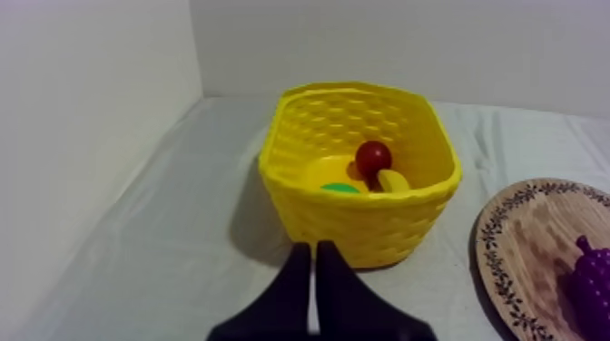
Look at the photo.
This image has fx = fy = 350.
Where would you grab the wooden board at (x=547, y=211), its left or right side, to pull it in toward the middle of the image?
left
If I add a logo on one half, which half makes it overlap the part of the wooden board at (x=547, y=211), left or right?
right
